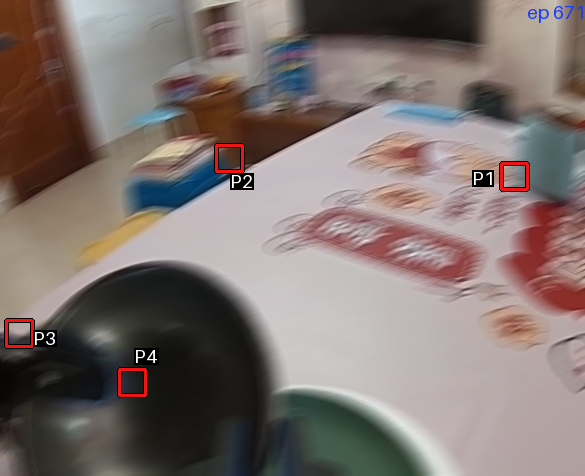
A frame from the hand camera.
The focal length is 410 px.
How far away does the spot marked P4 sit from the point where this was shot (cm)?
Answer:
15.3 centimeters
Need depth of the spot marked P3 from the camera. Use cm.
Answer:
37.7 centimeters
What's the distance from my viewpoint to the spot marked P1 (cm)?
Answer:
62.0 centimeters
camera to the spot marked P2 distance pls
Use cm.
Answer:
263.9 centimeters
